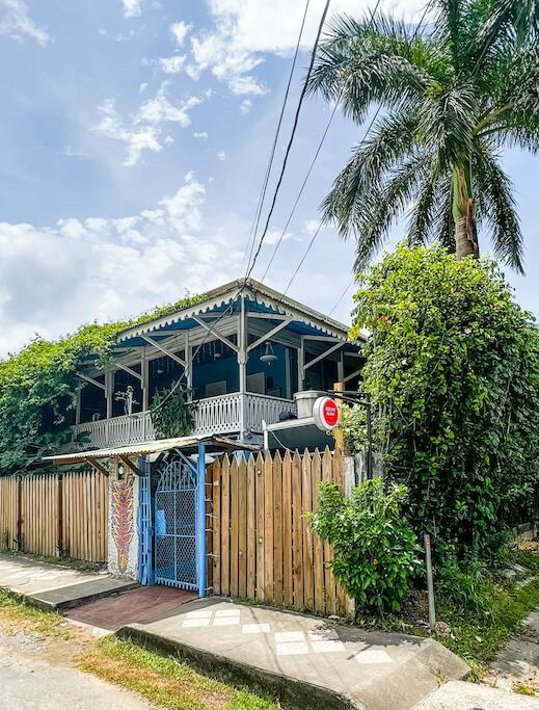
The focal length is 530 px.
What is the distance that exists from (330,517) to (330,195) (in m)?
9.07

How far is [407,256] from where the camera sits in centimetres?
711

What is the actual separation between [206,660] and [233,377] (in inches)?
462

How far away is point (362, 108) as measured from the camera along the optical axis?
11341 millimetres

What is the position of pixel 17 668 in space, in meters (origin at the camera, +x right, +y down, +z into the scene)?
(-2.66, 3.32, 5.69)

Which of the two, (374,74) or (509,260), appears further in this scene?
(509,260)

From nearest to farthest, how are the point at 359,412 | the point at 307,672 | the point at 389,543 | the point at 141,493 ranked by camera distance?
the point at 307,672 < the point at 389,543 < the point at 359,412 < the point at 141,493

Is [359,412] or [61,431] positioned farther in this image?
[61,431]

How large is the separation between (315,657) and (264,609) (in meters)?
1.85

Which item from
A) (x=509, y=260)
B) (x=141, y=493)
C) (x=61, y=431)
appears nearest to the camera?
(x=141, y=493)

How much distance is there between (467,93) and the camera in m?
9.80

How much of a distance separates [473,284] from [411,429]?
204 cm

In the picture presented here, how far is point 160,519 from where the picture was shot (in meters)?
9.22

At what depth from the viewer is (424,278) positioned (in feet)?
22.3

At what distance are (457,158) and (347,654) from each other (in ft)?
28.1

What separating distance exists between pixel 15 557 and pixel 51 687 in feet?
27.8

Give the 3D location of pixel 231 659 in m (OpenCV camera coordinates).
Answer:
(-0.35, 2.83, 4.91)

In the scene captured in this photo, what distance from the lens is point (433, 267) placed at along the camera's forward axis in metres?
6.79

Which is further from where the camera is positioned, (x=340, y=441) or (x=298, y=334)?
(x=298, y=334)

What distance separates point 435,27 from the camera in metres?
11.3

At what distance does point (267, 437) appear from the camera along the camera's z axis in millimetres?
12811

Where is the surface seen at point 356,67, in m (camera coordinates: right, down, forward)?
(1.81, -5.90, 10.76)

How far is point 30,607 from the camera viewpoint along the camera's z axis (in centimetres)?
817
